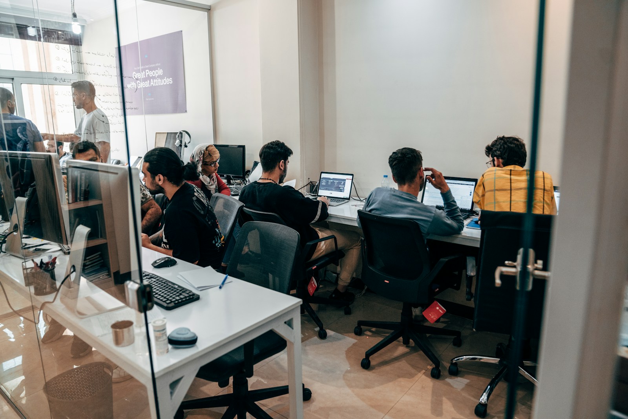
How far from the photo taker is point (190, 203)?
208 cm

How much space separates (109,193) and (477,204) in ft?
6.75

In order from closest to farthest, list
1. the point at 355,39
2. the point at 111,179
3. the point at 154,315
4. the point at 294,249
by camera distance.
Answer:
the point at 111,179 → the point at 154,315 → the point at 294,249 → the point at 355,39

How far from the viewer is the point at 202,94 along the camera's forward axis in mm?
4719

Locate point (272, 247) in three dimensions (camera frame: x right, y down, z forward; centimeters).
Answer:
(-19, 17, 190)

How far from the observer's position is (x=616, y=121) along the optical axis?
0.63 m

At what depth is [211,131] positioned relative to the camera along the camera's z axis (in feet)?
15.5

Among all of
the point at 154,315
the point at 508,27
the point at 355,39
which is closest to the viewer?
the point at 154,315

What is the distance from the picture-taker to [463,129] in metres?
3.01

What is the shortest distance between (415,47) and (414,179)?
1.32 m

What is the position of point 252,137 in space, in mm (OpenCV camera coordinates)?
(-639, -756, 4348)

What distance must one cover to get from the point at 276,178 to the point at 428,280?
1206 millimetres

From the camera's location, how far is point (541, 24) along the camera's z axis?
625 millimetres

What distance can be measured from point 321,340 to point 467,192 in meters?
1.43

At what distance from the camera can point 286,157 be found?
9.30ft

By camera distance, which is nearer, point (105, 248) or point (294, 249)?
point (105, 248)

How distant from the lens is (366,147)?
3566 mm

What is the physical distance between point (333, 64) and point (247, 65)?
1.03 metres

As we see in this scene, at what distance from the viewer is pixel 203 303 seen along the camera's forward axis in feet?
5.16

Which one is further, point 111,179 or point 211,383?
point 211,383

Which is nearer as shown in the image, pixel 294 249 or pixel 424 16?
pixel 294 249

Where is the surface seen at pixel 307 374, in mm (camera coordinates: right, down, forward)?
(-34, 919, 2320)

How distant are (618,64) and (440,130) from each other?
8.47 feet
